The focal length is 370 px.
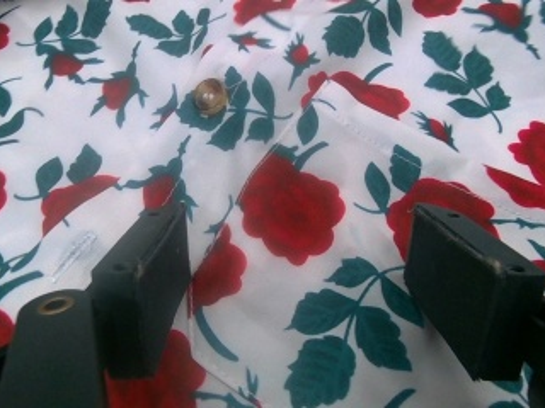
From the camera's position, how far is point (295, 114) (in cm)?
13.4

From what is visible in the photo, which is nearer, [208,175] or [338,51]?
[208,175]

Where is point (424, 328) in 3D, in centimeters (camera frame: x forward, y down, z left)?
(8.9, 3.0, -3.7)

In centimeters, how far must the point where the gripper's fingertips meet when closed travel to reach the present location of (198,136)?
4.7

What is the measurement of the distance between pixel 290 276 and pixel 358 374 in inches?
1.42

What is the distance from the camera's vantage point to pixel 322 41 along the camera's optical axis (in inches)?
5.77

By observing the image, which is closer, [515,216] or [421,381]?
[421,381]

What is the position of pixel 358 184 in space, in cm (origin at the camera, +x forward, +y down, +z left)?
(10.6, -0.6, -2.4)

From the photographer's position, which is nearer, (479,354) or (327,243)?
(479,354)

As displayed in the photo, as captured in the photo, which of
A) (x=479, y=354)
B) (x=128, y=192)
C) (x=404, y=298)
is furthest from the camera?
(x=128, y=192)

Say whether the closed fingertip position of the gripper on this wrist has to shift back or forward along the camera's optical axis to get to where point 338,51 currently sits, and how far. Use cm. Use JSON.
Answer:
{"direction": "forward", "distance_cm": 3.4}

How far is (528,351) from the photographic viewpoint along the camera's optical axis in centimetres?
6.8

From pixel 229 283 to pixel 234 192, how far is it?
3.6 centimetres

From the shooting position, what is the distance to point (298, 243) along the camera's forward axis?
0.316ft

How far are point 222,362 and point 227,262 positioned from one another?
3.1cm

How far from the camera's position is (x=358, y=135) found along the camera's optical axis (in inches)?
4.47

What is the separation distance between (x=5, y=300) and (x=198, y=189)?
0.205ft

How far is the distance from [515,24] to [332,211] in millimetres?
124

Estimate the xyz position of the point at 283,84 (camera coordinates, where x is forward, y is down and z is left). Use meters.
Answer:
(0.139, -0.045, -0.004)

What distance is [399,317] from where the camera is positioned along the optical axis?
90 mm

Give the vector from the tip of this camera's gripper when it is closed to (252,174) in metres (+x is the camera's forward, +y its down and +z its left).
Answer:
(0.013, -0.017, 0.013)

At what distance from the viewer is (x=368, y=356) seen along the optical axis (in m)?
0.099

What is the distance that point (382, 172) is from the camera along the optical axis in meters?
0.107

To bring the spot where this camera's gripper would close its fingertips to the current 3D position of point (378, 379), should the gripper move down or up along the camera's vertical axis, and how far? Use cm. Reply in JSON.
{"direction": "down", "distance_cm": 3.7}

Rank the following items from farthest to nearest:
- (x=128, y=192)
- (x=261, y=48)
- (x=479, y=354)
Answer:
(x=261, y=48)
(x=128, y=192)
(x=479, y=354)

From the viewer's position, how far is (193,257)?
0.315 feet
